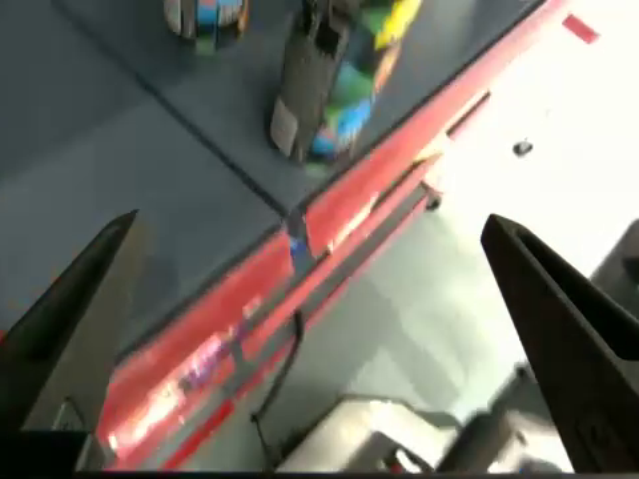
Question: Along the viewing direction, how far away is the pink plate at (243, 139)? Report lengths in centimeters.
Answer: No pink plate in view, so I can't say.

Question: Point to any red shelf lip, then give the depth in centimeters.
Answer: (258, 286), 29.9 centimetres

Question: How much is the distance from point (366, 33) to point (284, 113)? Report lengths in centimeters.
Answer: Around 8.3 centimetres, point to point.

Question: Would point (286, 361) be more than 160 centimetres from the camera in this shot? (Y/N)
Answer: N

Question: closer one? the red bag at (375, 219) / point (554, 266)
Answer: I can't find the red bag in this picture.

